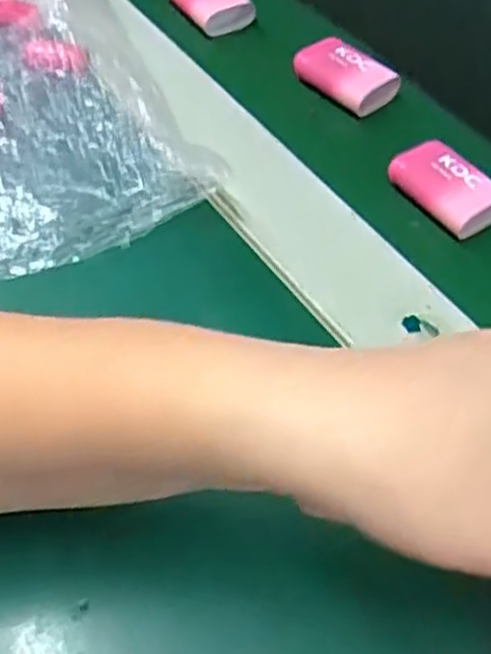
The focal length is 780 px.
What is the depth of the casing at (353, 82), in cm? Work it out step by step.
Endpoints: (302, 48), (388, 103)
Physical span ≈ 5.5 cm
Span in pixels = √((388 - 302)² + (103 - 48)²) = 102 px
Depth = focal length · physical span / span in pixels = 780 · 5.5 / 102 = 42.1 cm
